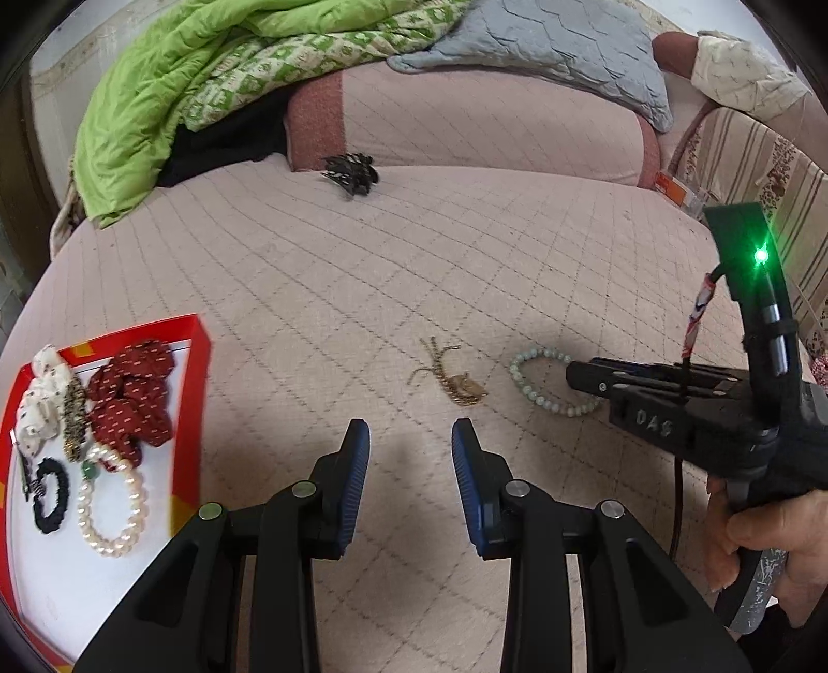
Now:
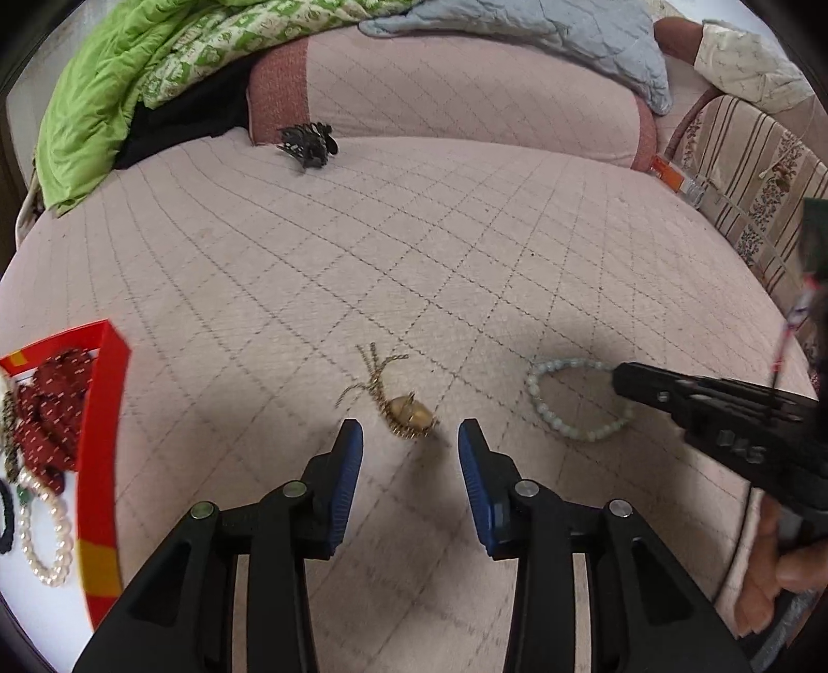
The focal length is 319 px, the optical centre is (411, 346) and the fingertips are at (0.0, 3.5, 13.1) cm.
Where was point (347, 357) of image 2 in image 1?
[413, 349]
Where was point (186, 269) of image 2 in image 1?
[258, 278]
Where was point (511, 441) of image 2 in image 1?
[533, 428]
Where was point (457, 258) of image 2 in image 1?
[491, 273]
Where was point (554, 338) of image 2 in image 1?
[570, 335]
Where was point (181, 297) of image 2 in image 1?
[258, 301]
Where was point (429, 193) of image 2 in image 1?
[463, 219]
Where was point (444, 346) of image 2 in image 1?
[486, 340]
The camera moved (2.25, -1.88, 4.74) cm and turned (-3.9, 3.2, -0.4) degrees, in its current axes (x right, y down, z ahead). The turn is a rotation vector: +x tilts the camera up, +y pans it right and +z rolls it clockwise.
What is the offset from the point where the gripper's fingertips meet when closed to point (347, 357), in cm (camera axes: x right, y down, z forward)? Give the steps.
Same point in image 1: (413, 349)
Lens distortion: small
Without the rotation = (413, 349) rotated by (3.9, -3.2, 0.4) degrees = (395, 327)
Disparity in x = 395 - 347 = 48 px
Pixels from centre = 395 - 411 = -16 px
Depth = (focal length × move right - pixels from centre × move ahead) / disparity = (319 × 2.25 - (-16) × 4.74) / 48 = (717.75 - (-75.84)) / 48 = 793.59 / 48 = 16.5 cm
Right of the camera = (x - centre x) × depth / focal length = (347 - 411) × 16.5 / 319 = -3.3 cm
Down from the camera = (y - centre y) × depth / focal length = (357 - 346) × 16.5 / 319 = 0.6 cm
Offset = (right, down, depth) - fingertips = (-3.3, 0.6, 16.5) - (0.0, 3.5, 13.1) = (-3.3, -2.9, 3.4) cm
Between the fingers? no
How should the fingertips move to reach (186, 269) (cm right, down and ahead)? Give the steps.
Same point in image 1: (258, 278)
Lens distortion: too large to triangulate
Estimated depth ≈ 19.0 cm
Right of the camera ≈ -16.8 cm
Down from the camera ≈ -5.7 cm
Offset = (right, down, depth) - fingertips = (-16.8, -5.7, 19.0) - (0.0, 3.5, 13.1) = (-16.8, -9.2, 5.9) cm
Between the fingers? no
